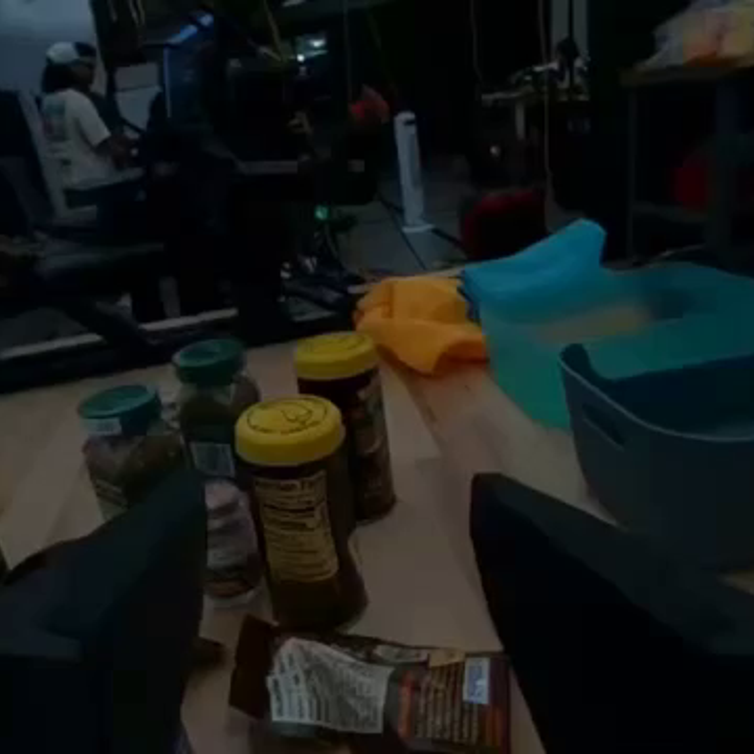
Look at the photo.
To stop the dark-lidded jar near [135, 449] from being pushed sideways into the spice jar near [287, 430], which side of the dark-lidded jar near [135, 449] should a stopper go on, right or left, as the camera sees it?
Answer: right
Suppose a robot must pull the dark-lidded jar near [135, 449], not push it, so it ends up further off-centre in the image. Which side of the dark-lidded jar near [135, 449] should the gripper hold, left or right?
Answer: left
